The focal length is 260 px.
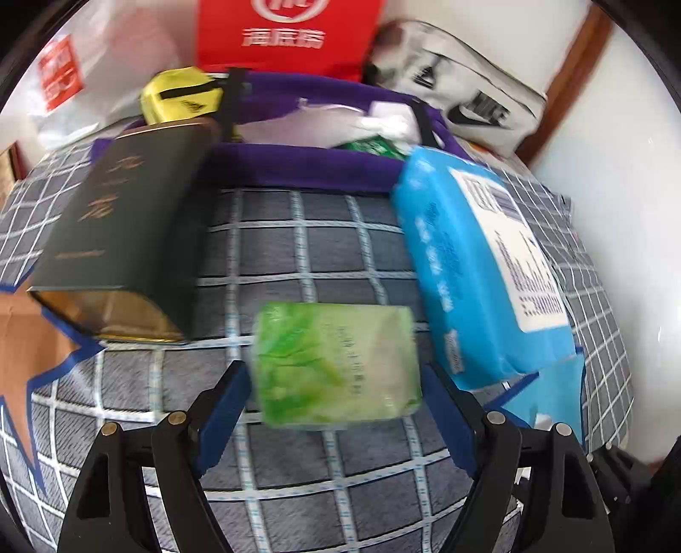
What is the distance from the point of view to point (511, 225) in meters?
0.14

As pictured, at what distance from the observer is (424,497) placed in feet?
0.35

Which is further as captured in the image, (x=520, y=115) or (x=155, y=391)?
(x=520, y=115)

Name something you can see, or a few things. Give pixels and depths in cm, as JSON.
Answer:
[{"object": "green tissue pack", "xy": [338, 365], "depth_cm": 9.9}, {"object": "blue tissue pack", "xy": [476, 272], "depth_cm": 11.3}, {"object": "checked bedspread", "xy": [307, 255], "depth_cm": 16.1}]

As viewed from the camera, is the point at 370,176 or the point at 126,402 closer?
the point at 126,402

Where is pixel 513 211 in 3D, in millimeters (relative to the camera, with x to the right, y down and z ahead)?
(127, -61, 149)

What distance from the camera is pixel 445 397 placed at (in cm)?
8.6

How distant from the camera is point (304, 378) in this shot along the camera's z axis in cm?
9.7

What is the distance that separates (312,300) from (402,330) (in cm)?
5.8

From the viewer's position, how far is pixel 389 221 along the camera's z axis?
19.3cm

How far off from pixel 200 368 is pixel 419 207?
0.16m

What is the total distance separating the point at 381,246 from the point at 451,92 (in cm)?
31.2

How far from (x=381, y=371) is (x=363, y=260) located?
8.7cm

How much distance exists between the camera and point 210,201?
13.9 cm

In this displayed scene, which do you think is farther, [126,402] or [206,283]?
[206,283]

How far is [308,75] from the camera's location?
0.25 metres

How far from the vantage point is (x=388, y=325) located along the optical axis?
0.11 meters

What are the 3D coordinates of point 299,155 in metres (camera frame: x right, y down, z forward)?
(-0.025, -0.095, 0.158)
